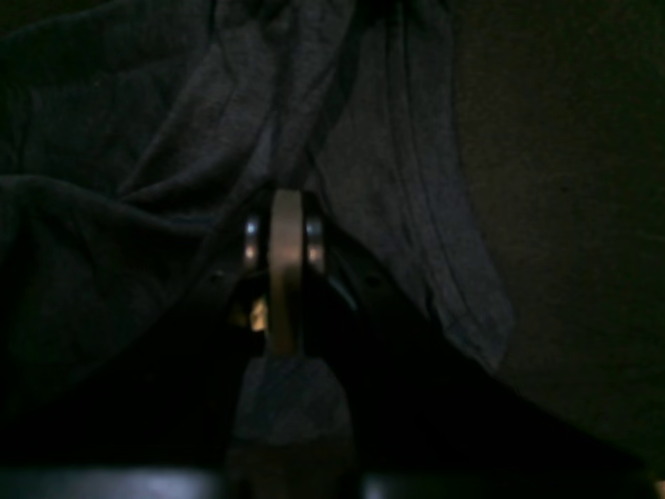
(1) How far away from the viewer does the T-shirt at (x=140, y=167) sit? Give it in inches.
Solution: 6.1 inches
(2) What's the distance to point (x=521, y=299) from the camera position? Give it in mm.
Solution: 165 millimetres
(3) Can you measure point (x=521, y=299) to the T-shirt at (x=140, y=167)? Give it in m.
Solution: 0.169 metres
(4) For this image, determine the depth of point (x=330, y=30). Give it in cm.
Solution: 15.1 centimetres
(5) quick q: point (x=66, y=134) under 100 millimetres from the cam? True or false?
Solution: false
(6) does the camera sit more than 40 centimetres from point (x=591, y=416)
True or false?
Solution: false
